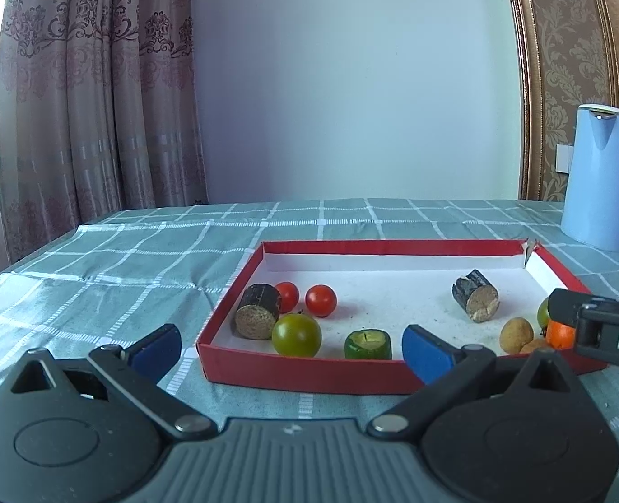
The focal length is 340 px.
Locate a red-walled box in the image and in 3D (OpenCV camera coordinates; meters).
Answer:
(301, 376), at (-0.004, 0.076, 0.194)

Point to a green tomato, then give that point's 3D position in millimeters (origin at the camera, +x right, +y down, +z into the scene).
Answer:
(296, 334), at (-8, 55, 220)

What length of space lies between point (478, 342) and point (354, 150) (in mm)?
1002

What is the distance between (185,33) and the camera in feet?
3.636

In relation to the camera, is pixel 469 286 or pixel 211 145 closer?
pixel 469 286

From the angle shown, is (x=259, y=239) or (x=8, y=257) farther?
(x=8, y=257)

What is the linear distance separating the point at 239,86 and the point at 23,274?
105.7cm

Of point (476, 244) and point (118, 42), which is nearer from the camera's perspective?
point (476, 244)

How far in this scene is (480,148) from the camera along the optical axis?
99.4 centimetres

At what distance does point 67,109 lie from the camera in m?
0.693

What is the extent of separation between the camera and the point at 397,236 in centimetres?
46.9

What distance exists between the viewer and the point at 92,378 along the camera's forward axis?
77mm

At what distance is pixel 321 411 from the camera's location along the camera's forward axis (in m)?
0.189

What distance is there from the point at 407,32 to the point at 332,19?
26.7 cm

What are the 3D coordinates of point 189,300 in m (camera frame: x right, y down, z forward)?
(-0.118, 0.049, 0.314)

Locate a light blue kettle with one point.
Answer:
(599, 179)

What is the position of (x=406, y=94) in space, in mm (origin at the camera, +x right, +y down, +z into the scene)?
(333, -527, 1015)

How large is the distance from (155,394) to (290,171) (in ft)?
3.997

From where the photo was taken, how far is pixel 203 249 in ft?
1.448

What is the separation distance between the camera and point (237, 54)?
1118 mm
